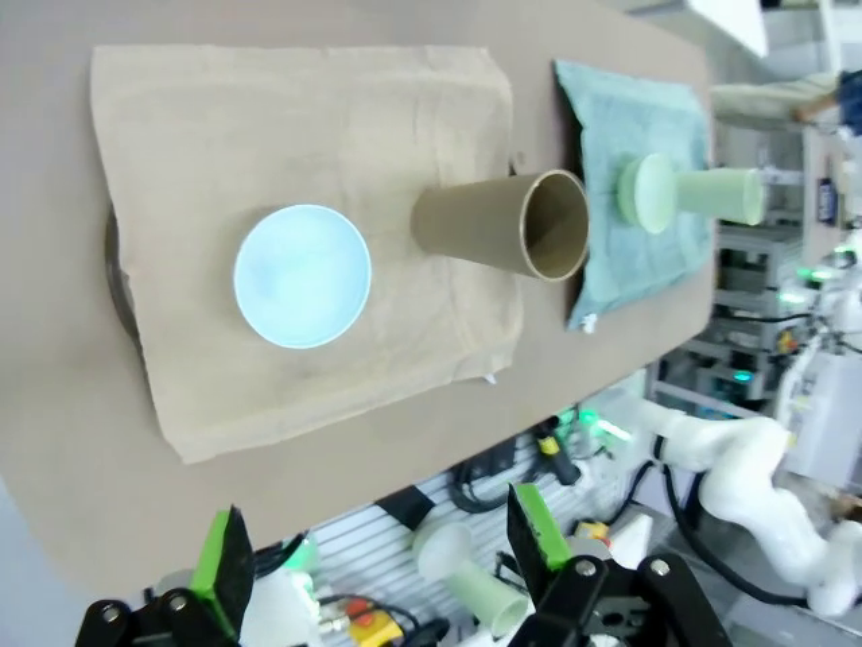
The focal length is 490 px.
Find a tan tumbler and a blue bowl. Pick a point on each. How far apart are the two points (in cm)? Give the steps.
Tan tumbler: pixel (521, 223), depth ≈ 34.1 cm
Blue bowl: pixel (303, 262), depth ≈ 38.5 cm
Gap across the image ≈ 16.9 cm
Depth gap = 38.5 − 34.1 = 4.4 cm
Straight-line distance = √(gap across the image² + depth gap²) = √(16.9² + 4.4²) = 17.5 cm
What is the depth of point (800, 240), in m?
1.855
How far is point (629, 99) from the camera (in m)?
0.604
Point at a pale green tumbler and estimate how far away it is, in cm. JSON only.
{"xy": [725, 194], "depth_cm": 61.7}
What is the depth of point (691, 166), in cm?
76.1
